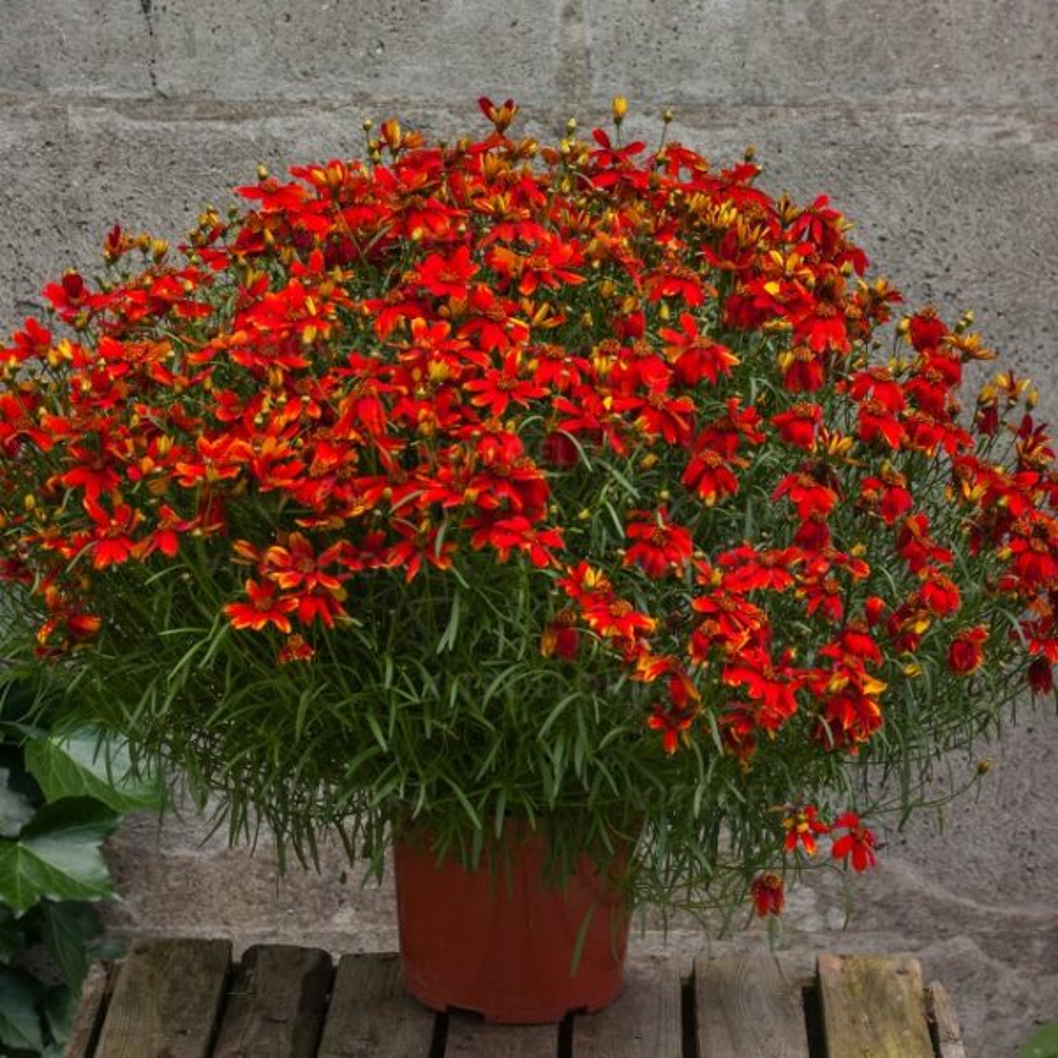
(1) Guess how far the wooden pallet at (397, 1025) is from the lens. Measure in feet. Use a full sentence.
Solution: The camera's distance to the wooden pallet at (397, 1025) comes out to 6.2 feet.
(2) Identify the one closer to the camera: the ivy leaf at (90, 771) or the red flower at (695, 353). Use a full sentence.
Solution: The nearer to the camera, of the ivy leaf at (90, 771) and the red flower at (695, 353), is the red flower.
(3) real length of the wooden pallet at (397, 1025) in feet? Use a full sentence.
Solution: At its longest, the wooden pallet at (397, 1025) measures roughly 1.9 feet.
